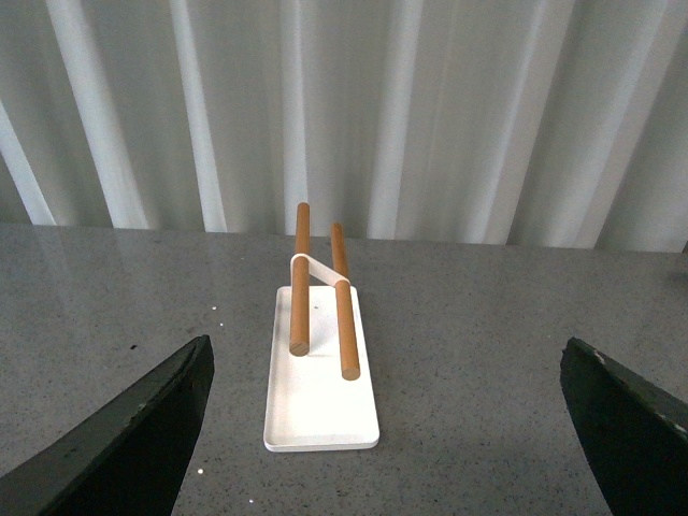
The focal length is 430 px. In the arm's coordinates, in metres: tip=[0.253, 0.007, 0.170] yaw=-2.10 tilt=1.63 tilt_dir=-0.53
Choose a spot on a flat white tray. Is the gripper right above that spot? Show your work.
Flat white tray: at (323, 414)
Spot straight below the gripper: below the picture
Offset right in the picture ≈ -0.020 m
Offset up in the picture ≈ 0.224 m
Picture right, in the arm's axes = (cos(yaw), sin(yaw)) = (cos(-2.10), sin(-2.10)) = (-0.505, -0.863)
Picture up, in the arm's axes = (-sin(yaw), cos(yaw)) = (0.863, -0.505)
Move = offset right × picture right + offset up × picture up = -0.020 × (-0.505, -0.863) + 0.224 × (0.863, -0.505) = (0.203, -0.096) m
New position = tip + move = (0.253, 0.007) + (0.203, -0.096) = (0.456, -0.089) m
Distance to move = √(0.203² + (-0.096)²) = 0.225 m
Lined up (within 0.02 m)? 0.225 ≥ 0.02, so no
